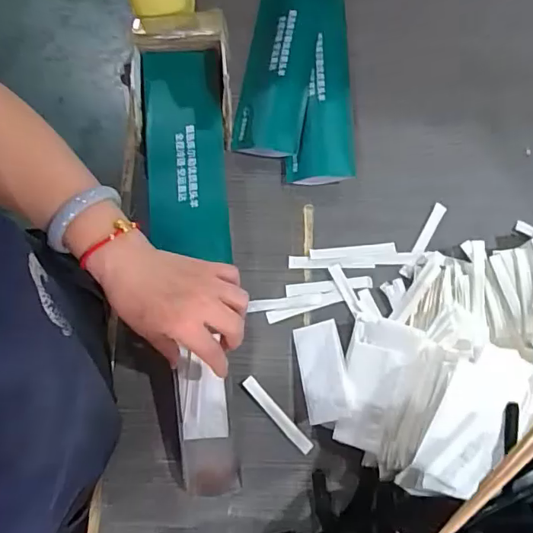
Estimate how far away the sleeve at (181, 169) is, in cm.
49.9
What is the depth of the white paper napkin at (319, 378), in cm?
47.0
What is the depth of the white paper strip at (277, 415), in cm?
47.8
